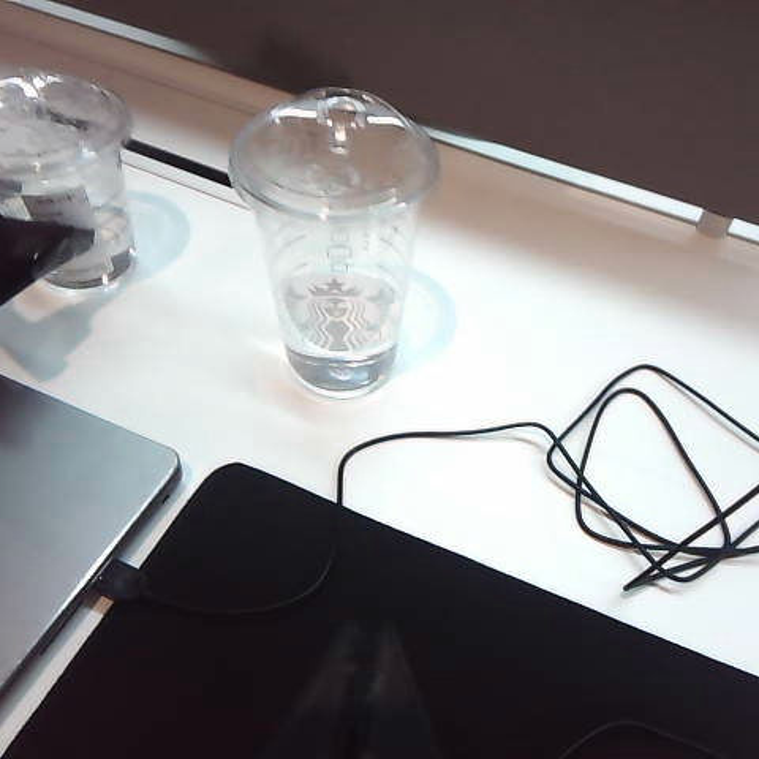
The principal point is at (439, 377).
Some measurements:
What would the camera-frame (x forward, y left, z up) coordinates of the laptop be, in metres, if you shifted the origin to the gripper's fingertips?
(0.251, 0.183, -0.015)
